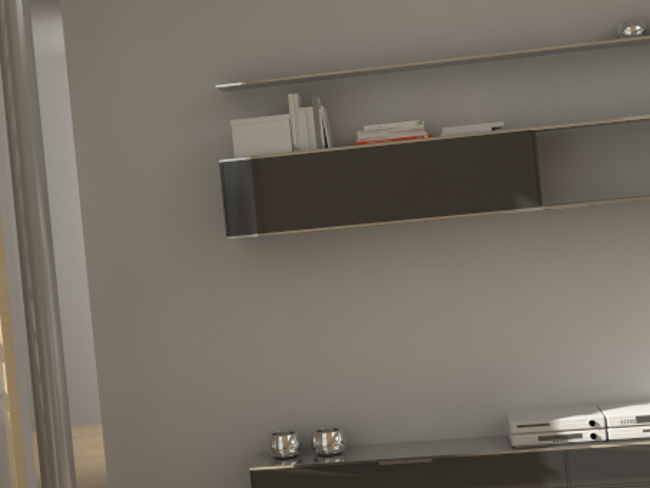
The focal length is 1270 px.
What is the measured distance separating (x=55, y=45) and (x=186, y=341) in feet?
12.9

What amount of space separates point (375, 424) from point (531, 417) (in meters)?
0.63

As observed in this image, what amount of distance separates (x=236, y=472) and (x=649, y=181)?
6.64 feet

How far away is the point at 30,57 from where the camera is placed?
172 inches

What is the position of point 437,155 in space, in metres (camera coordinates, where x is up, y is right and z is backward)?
(0.34, 0.42, -4.85)

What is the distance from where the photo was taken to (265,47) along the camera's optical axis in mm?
5174

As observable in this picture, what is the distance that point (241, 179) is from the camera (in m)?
4.90

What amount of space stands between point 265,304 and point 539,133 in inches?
50.8

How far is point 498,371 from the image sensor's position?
5168 mm

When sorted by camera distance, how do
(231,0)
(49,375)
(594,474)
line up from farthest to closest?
1. (231,0)
2. (594,474)
3. (49,375)

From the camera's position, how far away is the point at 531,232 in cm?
513

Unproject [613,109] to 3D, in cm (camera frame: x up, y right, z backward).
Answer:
(53, 113, -509)

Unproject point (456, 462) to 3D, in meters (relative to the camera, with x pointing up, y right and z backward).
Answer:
(-0.83, 0.49, -4.89)

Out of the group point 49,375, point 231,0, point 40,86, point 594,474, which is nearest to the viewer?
point 49,375

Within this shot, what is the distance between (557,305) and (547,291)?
0.22ft

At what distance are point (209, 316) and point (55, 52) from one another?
427 cm

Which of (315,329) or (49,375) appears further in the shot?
(315,329)

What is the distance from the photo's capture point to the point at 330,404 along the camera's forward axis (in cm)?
522

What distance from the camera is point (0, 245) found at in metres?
4.03

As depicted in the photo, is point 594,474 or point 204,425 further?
point 204,425

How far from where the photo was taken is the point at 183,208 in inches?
206

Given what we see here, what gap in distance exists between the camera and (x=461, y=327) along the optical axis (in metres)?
5.17

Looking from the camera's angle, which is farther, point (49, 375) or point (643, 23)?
point (643, 23)
